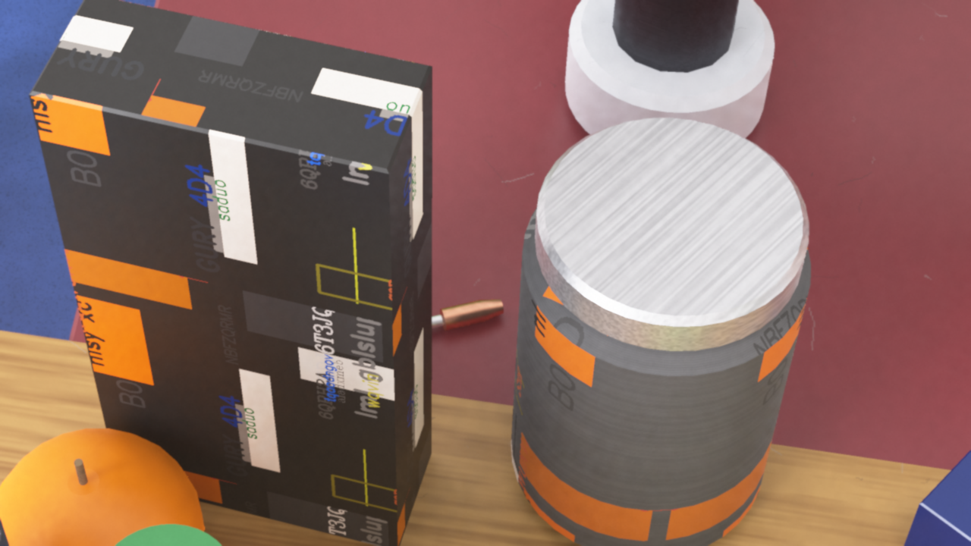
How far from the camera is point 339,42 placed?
0.752 meters

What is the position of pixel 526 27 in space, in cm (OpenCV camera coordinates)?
(1.6, -9.5, 76.0)

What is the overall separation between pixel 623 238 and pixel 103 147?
14.1 cm

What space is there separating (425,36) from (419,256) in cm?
23.5

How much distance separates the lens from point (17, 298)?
5.248 ft

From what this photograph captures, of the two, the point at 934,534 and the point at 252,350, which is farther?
the point at 934,534

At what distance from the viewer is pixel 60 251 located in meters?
1.631

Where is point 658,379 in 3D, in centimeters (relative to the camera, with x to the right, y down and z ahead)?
(4.7, 2.9, 53.2)

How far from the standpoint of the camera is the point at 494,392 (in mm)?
652

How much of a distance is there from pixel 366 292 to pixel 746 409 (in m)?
0.118

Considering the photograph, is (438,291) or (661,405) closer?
(661,405)

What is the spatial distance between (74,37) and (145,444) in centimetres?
13.6

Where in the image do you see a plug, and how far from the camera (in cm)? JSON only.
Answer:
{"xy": [467, 314], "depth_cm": 66.4}

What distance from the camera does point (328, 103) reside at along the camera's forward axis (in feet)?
1.595

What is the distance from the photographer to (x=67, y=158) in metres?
0.503

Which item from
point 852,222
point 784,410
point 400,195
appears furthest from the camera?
point 852,222

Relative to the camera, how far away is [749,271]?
52.8 centimetres

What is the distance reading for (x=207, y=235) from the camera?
512 mm
